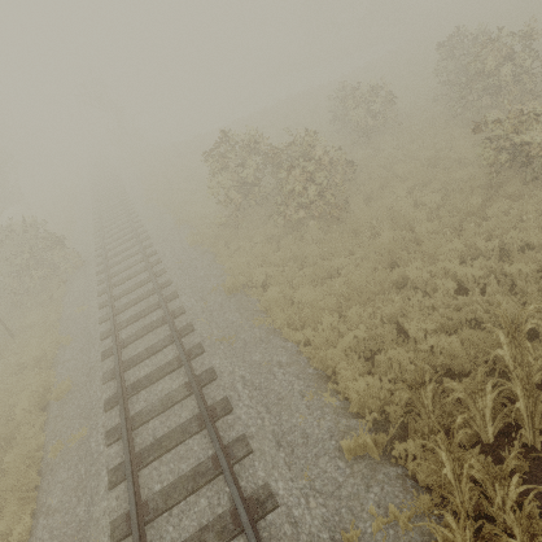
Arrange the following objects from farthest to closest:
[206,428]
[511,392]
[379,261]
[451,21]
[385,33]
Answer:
[385,33] > [451,21] > [379,261] > [206,428] > [511,392]

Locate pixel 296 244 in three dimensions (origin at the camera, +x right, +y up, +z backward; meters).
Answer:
(0.73, 0.81, -12.26)

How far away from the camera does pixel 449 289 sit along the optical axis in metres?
8.99

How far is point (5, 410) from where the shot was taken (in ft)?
36.9

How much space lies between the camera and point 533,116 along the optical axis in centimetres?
1031

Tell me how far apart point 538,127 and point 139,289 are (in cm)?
1222

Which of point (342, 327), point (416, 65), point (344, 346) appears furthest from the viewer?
point (416, 65)

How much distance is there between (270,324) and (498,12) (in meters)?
33.6

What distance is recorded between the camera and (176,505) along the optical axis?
21.8 feet

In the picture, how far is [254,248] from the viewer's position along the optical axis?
13873 millimetres

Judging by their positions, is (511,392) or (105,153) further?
(105,153)

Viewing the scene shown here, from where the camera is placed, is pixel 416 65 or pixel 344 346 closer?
pixel 344 346

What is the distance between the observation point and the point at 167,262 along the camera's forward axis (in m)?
14.7

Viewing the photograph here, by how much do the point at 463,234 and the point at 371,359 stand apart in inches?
160

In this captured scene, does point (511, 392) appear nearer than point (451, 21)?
Yes

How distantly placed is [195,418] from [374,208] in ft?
27.3

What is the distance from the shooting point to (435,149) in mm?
14813

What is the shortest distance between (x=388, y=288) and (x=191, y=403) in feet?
16.5

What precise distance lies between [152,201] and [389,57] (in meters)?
22.2

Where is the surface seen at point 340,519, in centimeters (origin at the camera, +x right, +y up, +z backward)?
(91, -328, -576)

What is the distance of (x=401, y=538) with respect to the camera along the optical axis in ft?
17.5

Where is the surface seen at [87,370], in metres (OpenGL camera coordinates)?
(-4.87, -2.60, -10.98)
